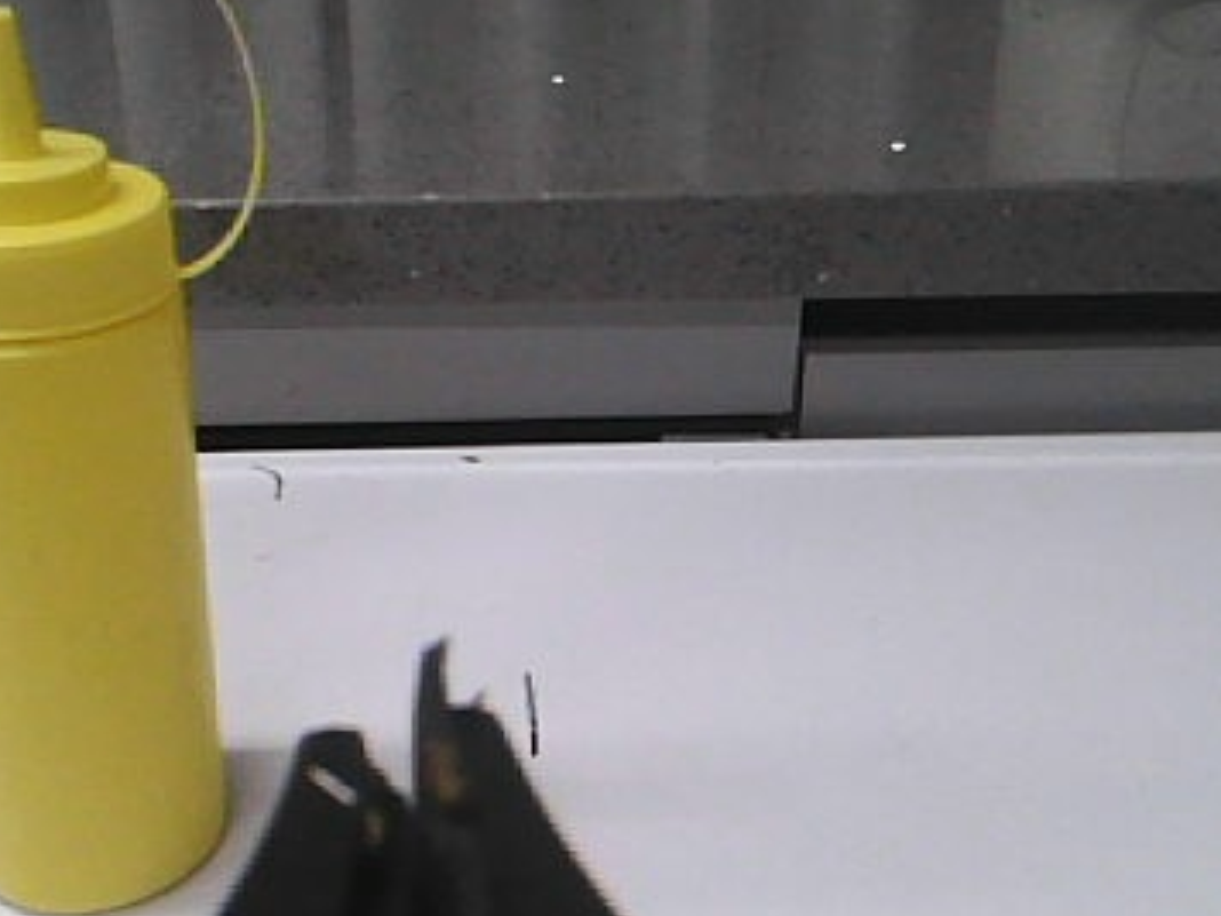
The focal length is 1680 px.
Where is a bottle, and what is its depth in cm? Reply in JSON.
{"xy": [29, 300], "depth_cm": 32.6}
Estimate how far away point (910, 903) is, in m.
0.381
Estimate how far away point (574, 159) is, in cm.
60.2
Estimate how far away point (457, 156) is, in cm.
61.2
